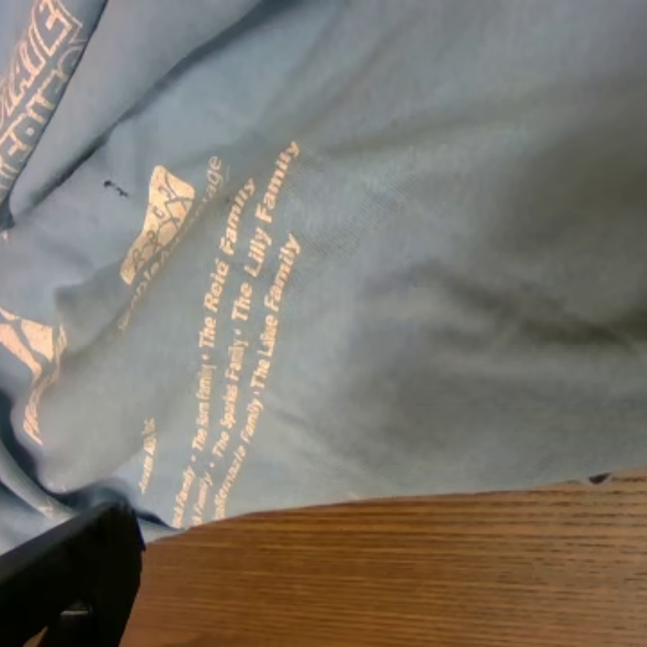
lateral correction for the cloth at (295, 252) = left
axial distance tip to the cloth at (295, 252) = 8 centimetres
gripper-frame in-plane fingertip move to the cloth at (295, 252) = left 3 centimetres, then up 2 centimetres
